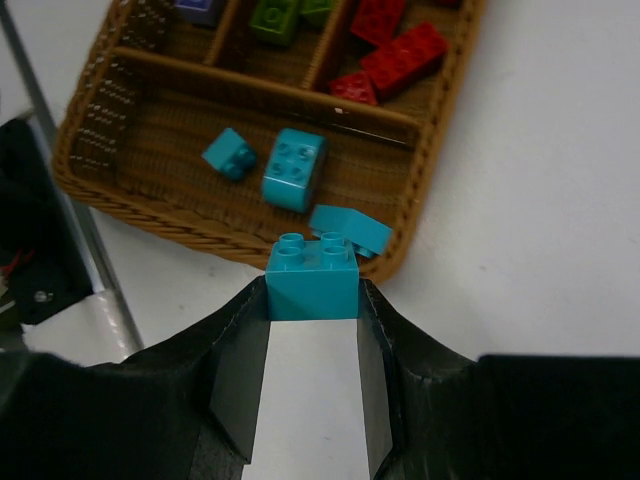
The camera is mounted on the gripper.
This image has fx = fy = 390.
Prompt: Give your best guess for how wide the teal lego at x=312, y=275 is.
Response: 3.1 cm

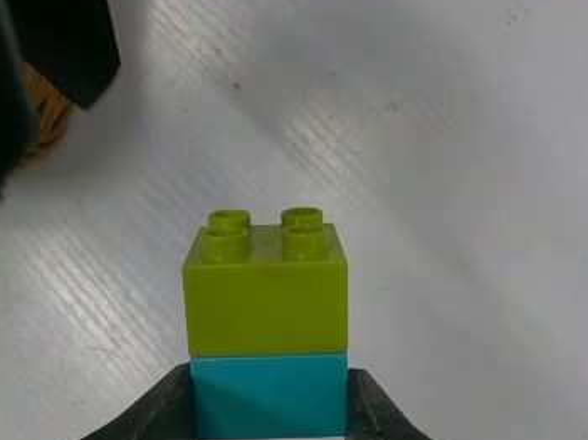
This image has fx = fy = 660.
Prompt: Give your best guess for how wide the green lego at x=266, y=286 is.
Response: 3.1 cm

